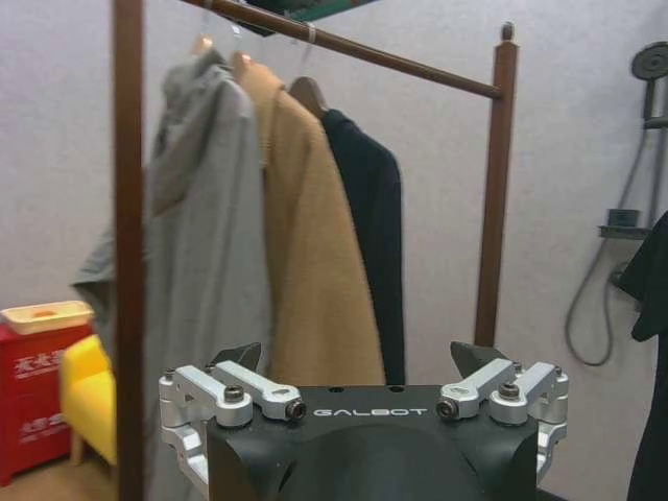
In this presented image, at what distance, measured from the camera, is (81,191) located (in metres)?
1.861

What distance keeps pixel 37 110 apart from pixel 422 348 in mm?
1995

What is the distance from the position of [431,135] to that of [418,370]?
113.0 cm

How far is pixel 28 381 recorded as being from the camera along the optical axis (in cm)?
155.2

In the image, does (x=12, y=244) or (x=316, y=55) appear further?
(x=316, y=55)

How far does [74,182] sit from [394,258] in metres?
1.849

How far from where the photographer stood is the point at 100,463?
1.618 m

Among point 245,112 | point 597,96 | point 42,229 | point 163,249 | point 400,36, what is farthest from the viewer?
point 400,36

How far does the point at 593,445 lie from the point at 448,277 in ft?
2.801

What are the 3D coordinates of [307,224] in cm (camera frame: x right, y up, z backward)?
(-3.0, 3.2, -41.6)

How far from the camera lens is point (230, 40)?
2.378m

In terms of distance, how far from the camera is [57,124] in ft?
5.768

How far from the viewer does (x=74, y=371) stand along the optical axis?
63.42 inches

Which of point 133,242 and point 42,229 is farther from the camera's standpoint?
point 42,229

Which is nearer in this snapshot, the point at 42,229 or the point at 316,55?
the point at 42,229

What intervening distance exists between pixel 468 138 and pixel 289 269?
5.351 ft

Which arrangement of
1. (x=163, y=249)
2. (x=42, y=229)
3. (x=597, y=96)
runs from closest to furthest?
(x=163, y=249)
(x=597, y=96)
(x=42, y=229)

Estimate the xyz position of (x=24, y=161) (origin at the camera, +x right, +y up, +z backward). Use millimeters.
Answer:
(-1290, 396, -1681)

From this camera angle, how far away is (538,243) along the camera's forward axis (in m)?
1.662

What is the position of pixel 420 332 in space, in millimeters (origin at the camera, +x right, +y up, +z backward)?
(405, -367, -2008)

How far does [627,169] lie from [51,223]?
7.602 feet

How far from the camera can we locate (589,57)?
1524mm

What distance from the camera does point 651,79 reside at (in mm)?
1287
